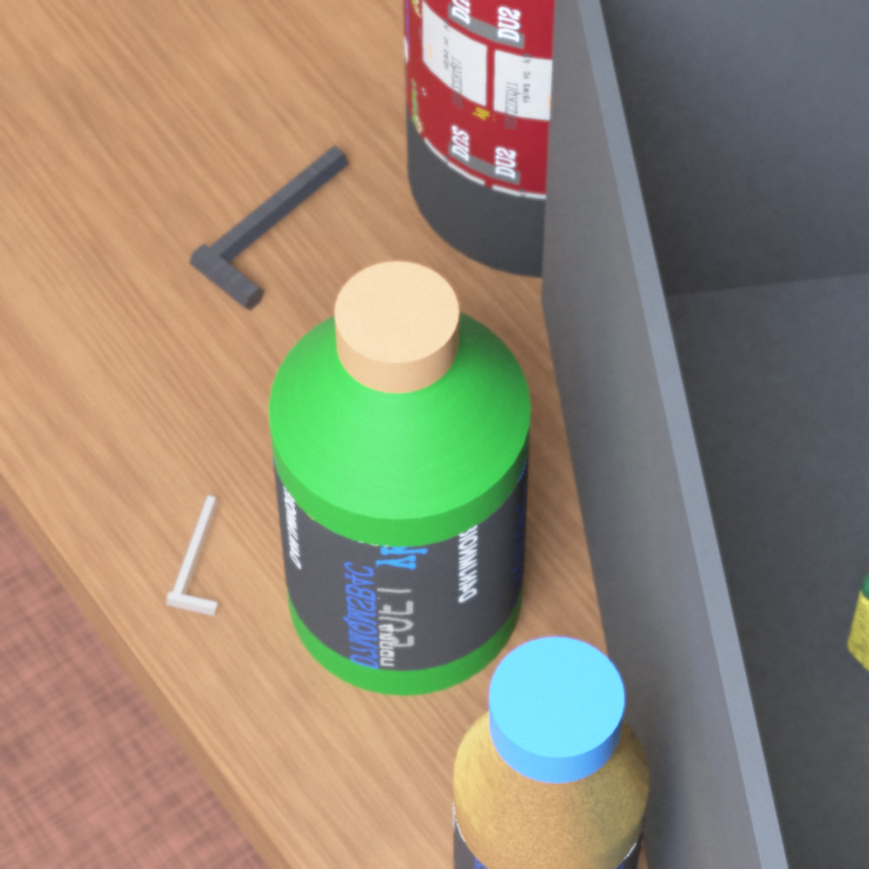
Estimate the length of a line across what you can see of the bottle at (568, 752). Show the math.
Real size ≈ 4.4 cm
Opposite edges: (457, 752), (644, 752)
Size in pixels = 644 - 457 = 187 px
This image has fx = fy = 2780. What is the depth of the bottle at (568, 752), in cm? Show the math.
Depth = focal length · real size / size in pixels = 2780 · 4.4 / 187 = 65.4 cm
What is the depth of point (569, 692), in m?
0.620
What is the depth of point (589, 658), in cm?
62.4
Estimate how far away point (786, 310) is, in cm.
83.6
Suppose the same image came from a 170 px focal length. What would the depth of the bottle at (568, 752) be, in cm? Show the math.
Depth = focal length · real size / size in pixels = 170 · 4.4 / 187 = 4.0 cm
